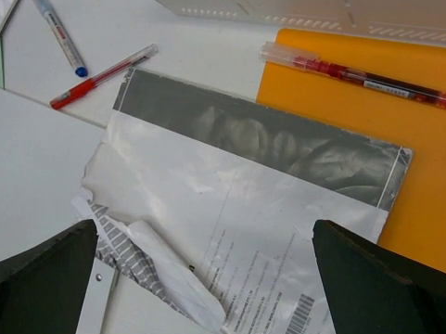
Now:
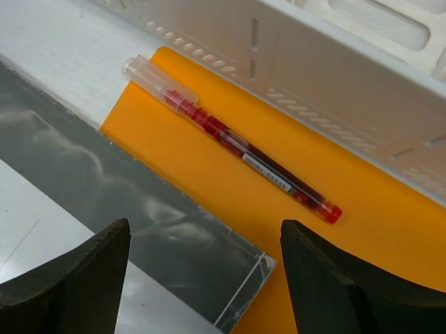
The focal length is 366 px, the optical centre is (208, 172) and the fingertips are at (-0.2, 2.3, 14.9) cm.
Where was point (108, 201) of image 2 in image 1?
[277, 147]
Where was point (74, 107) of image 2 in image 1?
[234, 93]
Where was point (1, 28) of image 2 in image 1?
[173, 61]
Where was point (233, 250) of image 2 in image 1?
[377, 152]
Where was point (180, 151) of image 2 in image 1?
[316, 97]
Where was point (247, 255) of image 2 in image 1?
[388, 152]
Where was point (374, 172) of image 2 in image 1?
out of view
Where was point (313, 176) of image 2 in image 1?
[426, 78]
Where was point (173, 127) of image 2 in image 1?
[306, 81]
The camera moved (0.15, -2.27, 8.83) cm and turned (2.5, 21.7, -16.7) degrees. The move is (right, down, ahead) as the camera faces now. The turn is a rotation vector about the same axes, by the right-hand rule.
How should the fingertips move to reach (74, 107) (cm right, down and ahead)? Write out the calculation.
Same point in image 1: (234, 93)
Lens distortion: small
With the camera's turn undone = (234, 93) rotated by (-2.5, -21.7, 16.7) degrees = (115, 98)
Disparity in x = 115 − 74 = 41 px
Pixels from centre = 115 − 208 = -93 px
Depth = (focal length × move right − pixels from centre × move ahead) ÷ disparity = (366 × 0.15 − (-93) × 8.83) ÷ 41 = (54.9 − (-821.19)) ÷ 41 = 876.09 ÷ 41 = 21.4 cm
Right of the camera = (x − centre x) × depth ÷ focal length = (74 − 208) × 21.4 ÷ 366 = -7.8 cm
Down from the camera = (y − centre y) × depth ÷ focal length = (107 − 172) × 21.4 ÷ 366 = -3.8 cm
From the fingertips = (right, down, depth) − fingertips = (-7.8, -3.8, 21.4) − (-0.2, 2.3, 14.9) = (-7.6, -6.1, 6.5) cm
Is that point where the fingertips would close? no
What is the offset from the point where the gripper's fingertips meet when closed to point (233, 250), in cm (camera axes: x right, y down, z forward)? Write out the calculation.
Same point in image 1: (377, 152)
Lens distortion: small
With the camera's turn undone = (377, 152) rotated by (-2.5, -21.7, 16.7) degrees = (226, 195)
Disparity in y = 195 − 250 = -55 px
Pixels from centre = 195 − 172 = 23 px
Depth = (focal length × move down − pixels from centre × move ahead) ÷ disparity = (366 × (-2.27) − 23 × 8.83) ÷ (-55) = (-830.82 − 203.09) ÷ (-55) = -1033.91 ÷ (-55) = 18.8 cm
Right of the camera = (x − centre x) × depth ÷ focal length = (233 − 208) × 18.8 ÷ 366 = 1.3 cm
Down from the camera = (y − centre y) × depth ÷ focal length = (250 − 172) × 18.8 ÷ 366 = 4.0 cm
From the fingertips = (right, down, depth) − fingertips = (1.3, 4.0, 18.8) − (-0.2, 2.3, 14.9) = (1.5, 1.7, 3.9) cm
Is that point where the fingertips would close? no
